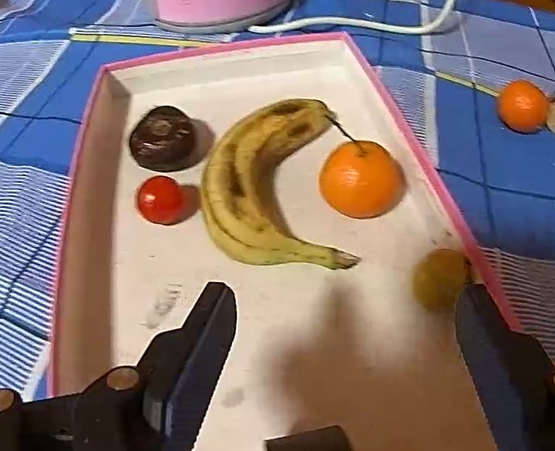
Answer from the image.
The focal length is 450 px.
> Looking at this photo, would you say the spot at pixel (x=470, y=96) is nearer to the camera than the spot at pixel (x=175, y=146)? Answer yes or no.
No.
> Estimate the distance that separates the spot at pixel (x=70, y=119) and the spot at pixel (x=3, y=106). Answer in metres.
About 0.09 m.
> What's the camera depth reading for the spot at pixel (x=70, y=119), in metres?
About 0.31 m.
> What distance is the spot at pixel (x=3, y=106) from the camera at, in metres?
About 0.33 m.
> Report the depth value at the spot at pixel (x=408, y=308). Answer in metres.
About 0.20 m.
